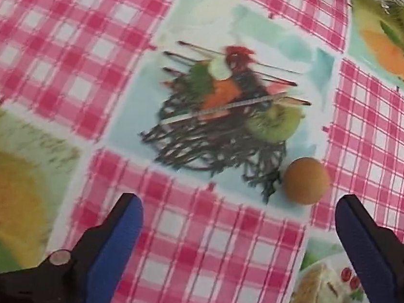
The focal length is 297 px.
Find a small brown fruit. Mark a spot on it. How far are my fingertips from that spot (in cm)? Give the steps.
Where the fingertips would meet: pixel (235, 197), depth: about 13.1 cm
Small brown fruit: pixel (306, 180), depth: about 15.1 cm
Forward = object depth - fingertip depth = 15.1 - 13.1 = 2.0 cm
Right of the fingertips: about 3.7 cm
Down from the fingertips: about -0.3 cm
Straight-line distance = sqrt(forward^2 + right^2 + down^2) = sqrt(2.0^2 + 3.7^2 + (-0.3)^2) = 4.2 cm
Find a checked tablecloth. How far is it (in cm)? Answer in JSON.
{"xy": [238, 276], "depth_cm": 14.3}
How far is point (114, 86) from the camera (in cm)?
14.8
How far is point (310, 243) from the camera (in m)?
0.162
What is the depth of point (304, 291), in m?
0.152
